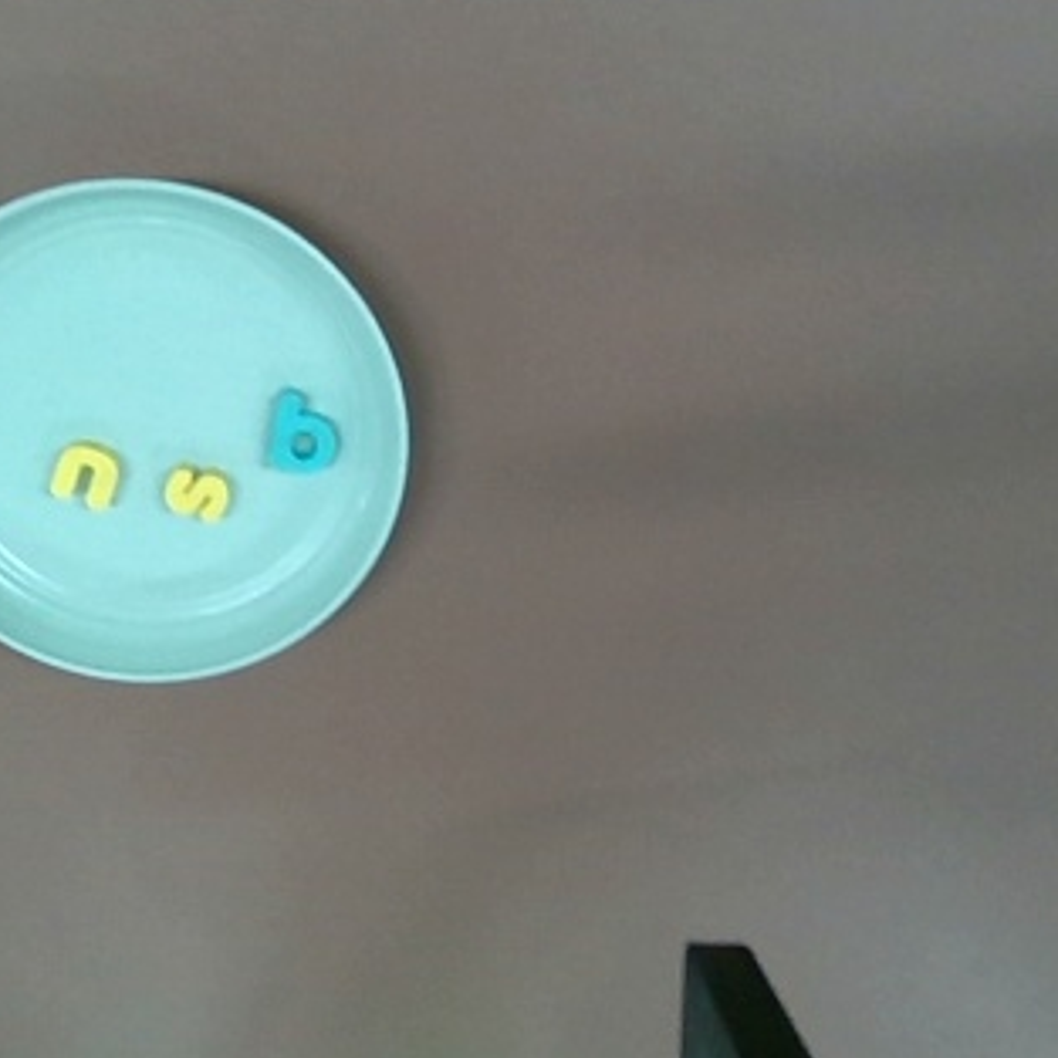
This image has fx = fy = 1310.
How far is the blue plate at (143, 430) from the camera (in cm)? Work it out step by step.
Real size ≈ 19.6 cm
Opposite edges: (138, 180), (138, 681)
Size in the image = 681 - 180 = 501 px
Distance from the camera = focal length × real size / size in the image = 1310 × 19.6 / 501 = 51.2 cm
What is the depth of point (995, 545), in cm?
54.5
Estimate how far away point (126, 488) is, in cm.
51.3
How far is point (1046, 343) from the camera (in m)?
0.513
